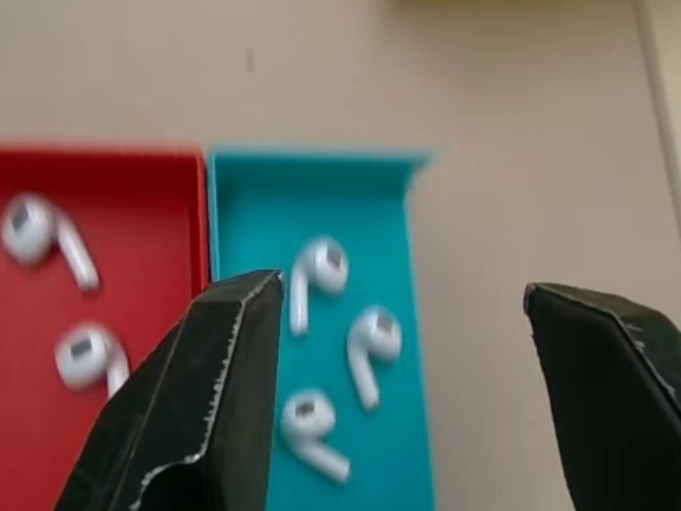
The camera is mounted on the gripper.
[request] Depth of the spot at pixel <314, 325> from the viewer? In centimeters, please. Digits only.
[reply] 21.8
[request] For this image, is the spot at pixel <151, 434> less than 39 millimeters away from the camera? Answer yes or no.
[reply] No
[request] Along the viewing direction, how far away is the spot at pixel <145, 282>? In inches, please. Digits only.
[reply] 8.1
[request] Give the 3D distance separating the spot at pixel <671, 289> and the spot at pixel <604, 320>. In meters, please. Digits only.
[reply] 0.230
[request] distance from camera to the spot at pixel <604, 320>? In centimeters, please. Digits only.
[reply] 7.8
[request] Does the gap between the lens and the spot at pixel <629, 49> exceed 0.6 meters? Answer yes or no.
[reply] No
